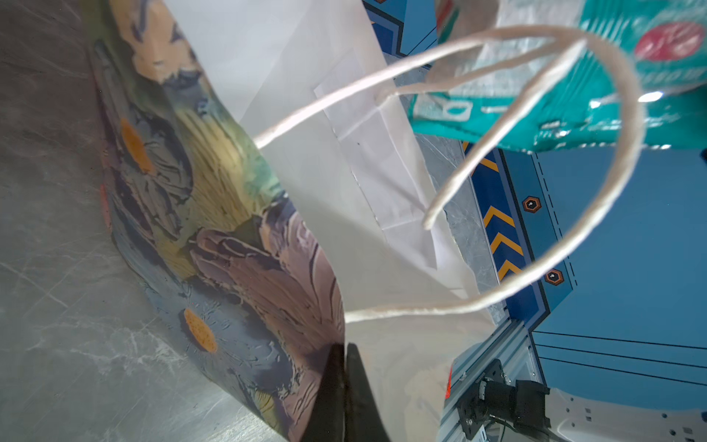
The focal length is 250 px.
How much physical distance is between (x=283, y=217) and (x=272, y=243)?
0.40 inches

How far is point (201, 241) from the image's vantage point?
0.091 metres

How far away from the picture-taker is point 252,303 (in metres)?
0.095

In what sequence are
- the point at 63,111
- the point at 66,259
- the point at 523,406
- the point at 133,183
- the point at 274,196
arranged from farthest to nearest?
the point at 523,406, the point at 63,111, the point at 66,259, the point at 133,183, the point at 274,196

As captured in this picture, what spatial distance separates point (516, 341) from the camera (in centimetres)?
70.7

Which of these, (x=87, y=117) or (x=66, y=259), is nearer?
(x=66, y=259)

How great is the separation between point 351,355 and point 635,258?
85.3 centimetres

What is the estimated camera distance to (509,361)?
66.2 centimetres

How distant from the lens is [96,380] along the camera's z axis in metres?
0.228

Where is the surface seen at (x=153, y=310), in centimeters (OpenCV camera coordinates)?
(-20.4, 9.3, 26.2)

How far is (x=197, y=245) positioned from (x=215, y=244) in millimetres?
14

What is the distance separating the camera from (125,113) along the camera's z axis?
7.3cm

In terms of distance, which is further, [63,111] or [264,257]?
[63,111]

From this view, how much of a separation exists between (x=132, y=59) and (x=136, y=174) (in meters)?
0.049

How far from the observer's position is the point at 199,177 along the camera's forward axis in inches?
2.79

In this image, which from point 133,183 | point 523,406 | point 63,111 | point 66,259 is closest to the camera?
point 133,183

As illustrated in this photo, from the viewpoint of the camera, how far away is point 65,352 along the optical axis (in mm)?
221

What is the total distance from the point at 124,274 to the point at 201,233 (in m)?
0.249

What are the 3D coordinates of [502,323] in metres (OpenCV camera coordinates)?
(0.458, 0.293, 0.727)

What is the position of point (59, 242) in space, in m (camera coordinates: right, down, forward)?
(-0.270, 0.022, 0.232)

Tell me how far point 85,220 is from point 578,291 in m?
0.997

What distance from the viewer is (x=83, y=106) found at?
0.864 feet

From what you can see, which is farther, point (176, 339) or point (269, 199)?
point (176, 339)
